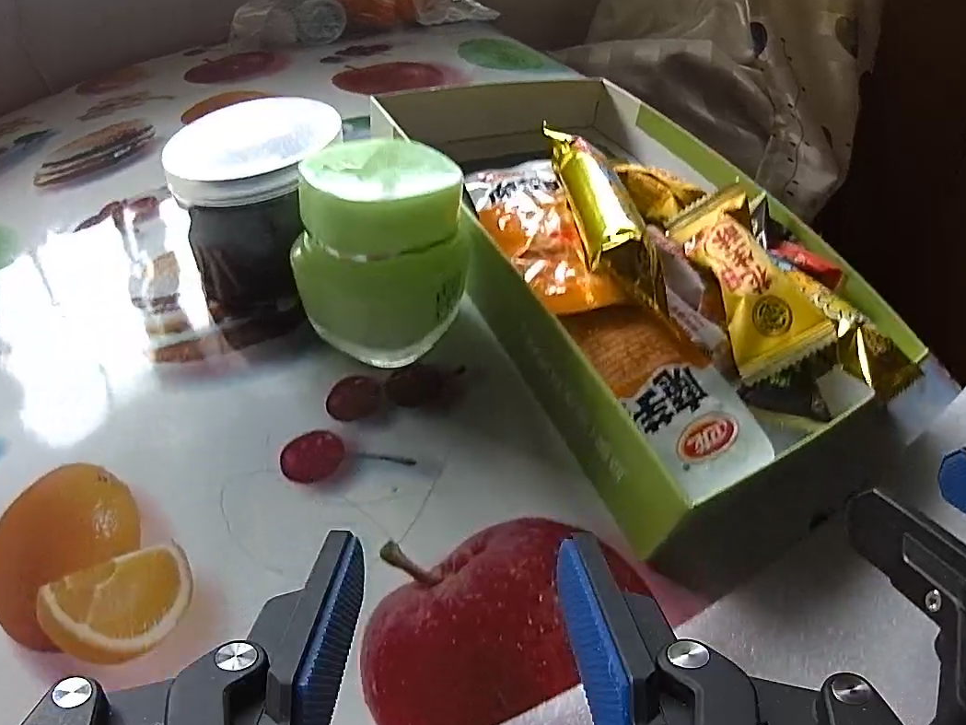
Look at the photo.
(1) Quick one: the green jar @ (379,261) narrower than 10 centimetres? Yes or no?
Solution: Yes.
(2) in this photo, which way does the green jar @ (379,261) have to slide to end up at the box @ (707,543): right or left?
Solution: Right.
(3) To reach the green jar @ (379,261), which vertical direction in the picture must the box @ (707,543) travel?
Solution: Up.
